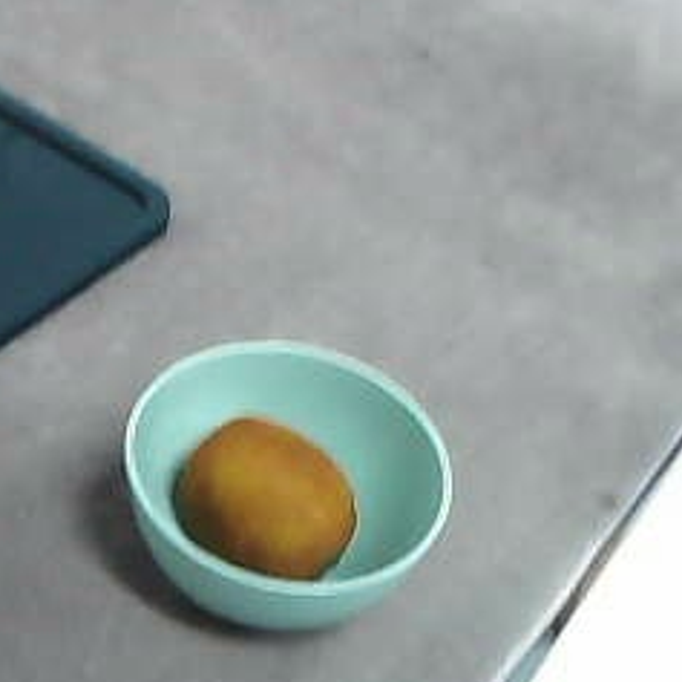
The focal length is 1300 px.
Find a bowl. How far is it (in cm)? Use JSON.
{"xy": [338, 401], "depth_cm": 51.6}
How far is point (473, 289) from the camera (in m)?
0.65
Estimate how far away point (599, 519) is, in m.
0.55
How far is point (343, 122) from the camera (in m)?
0.74
